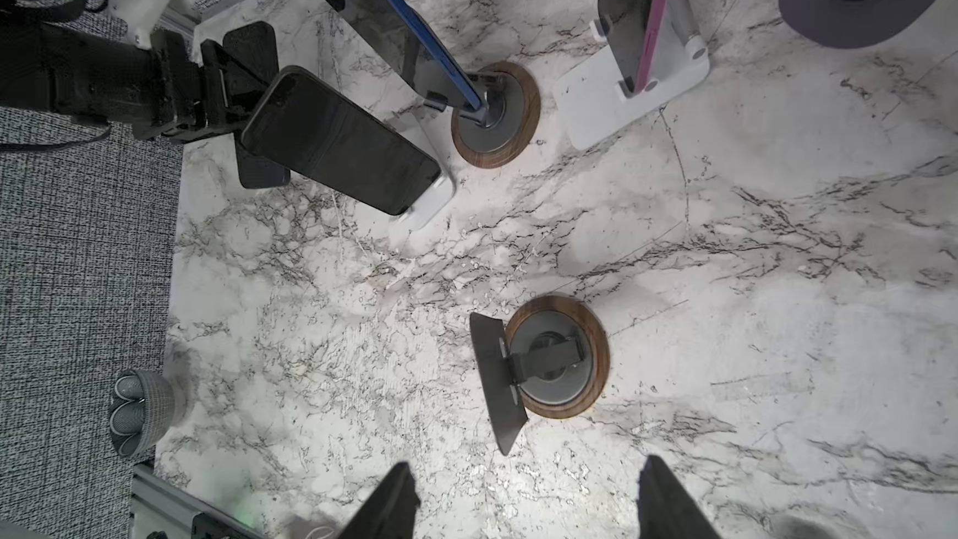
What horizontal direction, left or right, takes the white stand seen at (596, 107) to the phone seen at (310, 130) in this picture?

left

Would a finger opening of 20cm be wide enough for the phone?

yes

